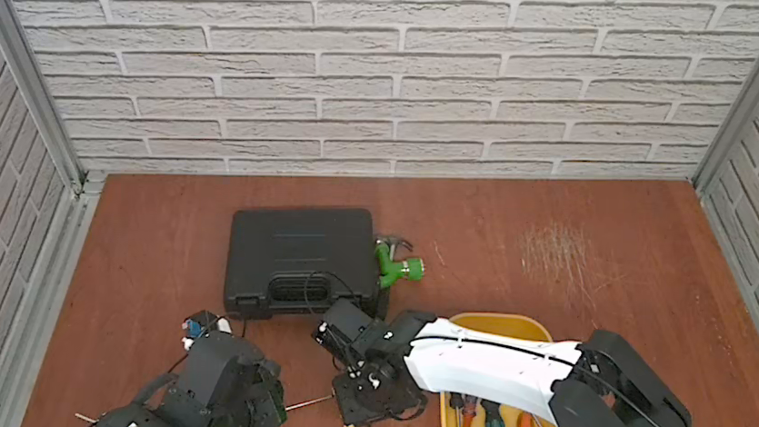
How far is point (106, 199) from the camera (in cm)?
120.0
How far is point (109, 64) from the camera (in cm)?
108.1
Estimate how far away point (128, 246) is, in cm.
113.4
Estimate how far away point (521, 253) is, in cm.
112.2
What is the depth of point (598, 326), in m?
1.032
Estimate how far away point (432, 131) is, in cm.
119.3
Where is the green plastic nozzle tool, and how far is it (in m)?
(412, 270), 1.063 m
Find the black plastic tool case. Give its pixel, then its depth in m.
(284, 263), 1.023 m
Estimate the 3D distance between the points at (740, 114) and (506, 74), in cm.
40.8
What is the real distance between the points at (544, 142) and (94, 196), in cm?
83.7
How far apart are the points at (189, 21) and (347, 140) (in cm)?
34.2
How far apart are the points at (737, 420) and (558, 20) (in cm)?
64.8
